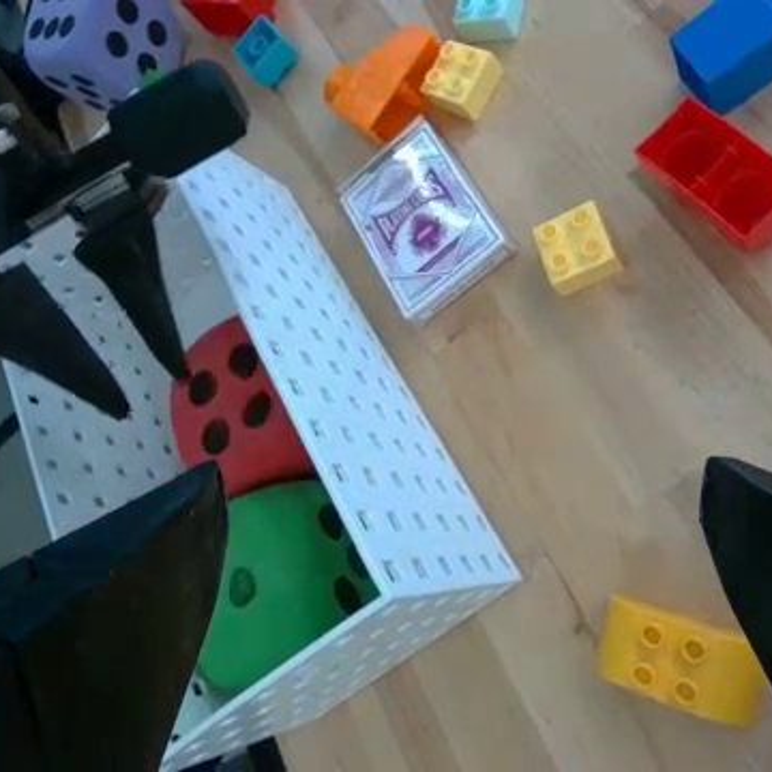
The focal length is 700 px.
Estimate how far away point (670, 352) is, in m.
0.31
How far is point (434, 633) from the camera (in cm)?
32.1
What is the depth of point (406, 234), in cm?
37.4
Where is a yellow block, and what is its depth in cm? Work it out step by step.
Location: (687, 663)
Endpoints: (668, 705), (694, 623)
Span in pixels = sqrt((694 - 668)^2 + (705 - 623)^2) = 86 px
True span: about 3.3 cm
Distance = focal length * true span / span in pixels = 700 * 3.3 / 86 = 26.9 cm
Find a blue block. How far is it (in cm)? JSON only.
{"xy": [269, 54], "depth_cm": 45.2}
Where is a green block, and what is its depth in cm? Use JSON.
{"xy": [297, 586], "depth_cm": 29.2}
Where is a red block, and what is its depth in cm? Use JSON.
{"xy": [706, 159], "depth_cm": 28.5}
